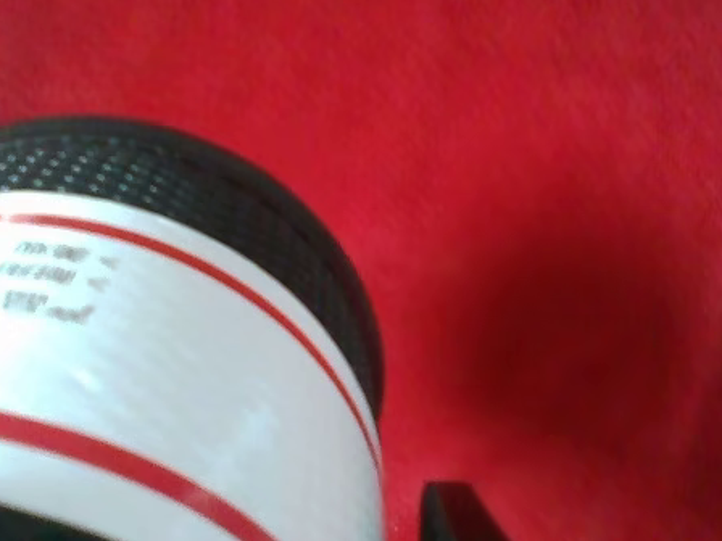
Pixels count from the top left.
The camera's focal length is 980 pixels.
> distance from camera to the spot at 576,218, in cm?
about 28.5 cm
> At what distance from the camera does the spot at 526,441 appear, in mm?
about 307 mm
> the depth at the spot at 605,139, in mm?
about 277 mm
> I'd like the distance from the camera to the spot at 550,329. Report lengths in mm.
about 296 mm
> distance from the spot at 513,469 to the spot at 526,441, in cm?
about 1.0 cm
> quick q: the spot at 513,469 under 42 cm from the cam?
yes
